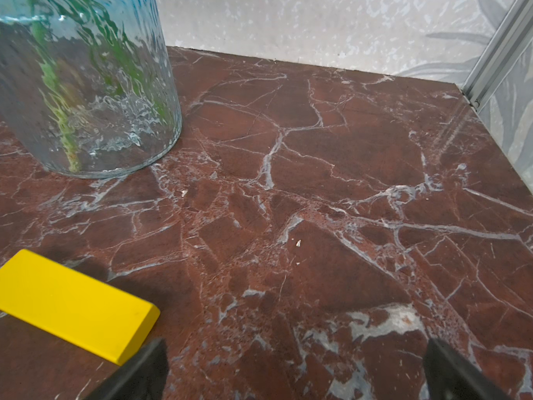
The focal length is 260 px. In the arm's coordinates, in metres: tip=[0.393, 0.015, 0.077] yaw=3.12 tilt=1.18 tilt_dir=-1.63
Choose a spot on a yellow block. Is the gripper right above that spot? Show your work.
Yellow block: at (65, 302)
Going straight down, the gripper lands at: (282, 383)
Gap right in the picture ≈ -0.127 m
Gap up in the picture ≈ 0.031 m
Picture right, in the arm's axes = (cos(yaw), sin(yaw)) = (cos(3.12), sin(3.12)) = (-1.000, 0.022)
Picture up, in the arm's axes = (-sin(yaw), cos(yaw)) = (-0.022, -1.000)
Move = gap right · picture right + gap up · picture up = -0.127 · (-1.000, 0.022) + 0.031 · (-0.022, -1.000) = (0.126, -0.034) m
New position = tip + move = (0.393, 0.015) + (0.126, -0.034) = (0.519, -0.019) m
Distance to move = √(0.126² + (-0.034)²) = 0.131 m
Lined up (within 0.02 m)? 0.131 ≥ 0.02, so no
